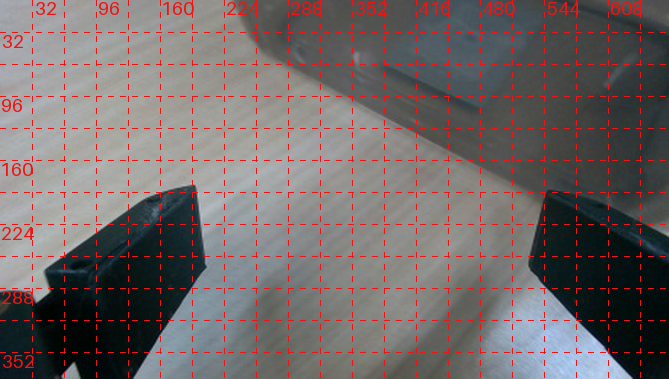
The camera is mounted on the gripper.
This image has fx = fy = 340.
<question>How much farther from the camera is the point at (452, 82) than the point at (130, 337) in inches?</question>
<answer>3.7 inches</answer>
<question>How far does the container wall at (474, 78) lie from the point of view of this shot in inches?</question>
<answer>6.2 inches</answer>
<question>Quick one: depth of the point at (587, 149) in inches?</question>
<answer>5.4 inches</answer>
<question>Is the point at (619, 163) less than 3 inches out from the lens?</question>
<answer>nope</answer>
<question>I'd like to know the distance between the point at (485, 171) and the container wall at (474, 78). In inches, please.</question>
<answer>2.0 inches</answer>
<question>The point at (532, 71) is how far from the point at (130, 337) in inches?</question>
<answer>7.0 inches</answer>
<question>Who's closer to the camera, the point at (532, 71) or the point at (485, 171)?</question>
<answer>the point at (485, 171)</answer>
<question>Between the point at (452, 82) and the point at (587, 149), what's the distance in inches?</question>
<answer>2.4 inches</answer>
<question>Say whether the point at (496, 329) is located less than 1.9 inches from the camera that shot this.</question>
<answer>nope</answer>
